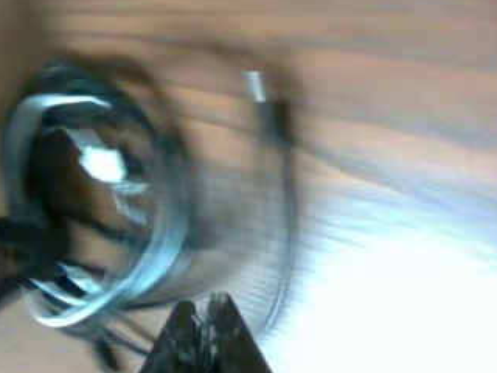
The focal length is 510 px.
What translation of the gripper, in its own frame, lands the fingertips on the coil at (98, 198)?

left: 5.0 cm; down: 6.5 cm; forward: 17.3 cm

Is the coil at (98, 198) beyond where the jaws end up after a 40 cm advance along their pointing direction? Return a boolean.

false

